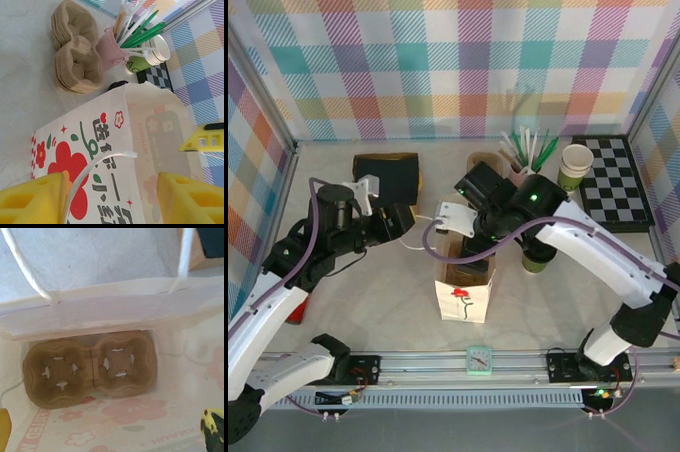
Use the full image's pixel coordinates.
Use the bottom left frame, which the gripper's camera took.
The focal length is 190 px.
Operator: How far ahead along the tool axis is the open paper bag located at column 222, row 370 from the TCP, in centimetres? Round it.
Robot: ~8cm
Operator: Is the open paper bag located at column 222, row 370 sitting left or right of the fingertips?
Robot: right
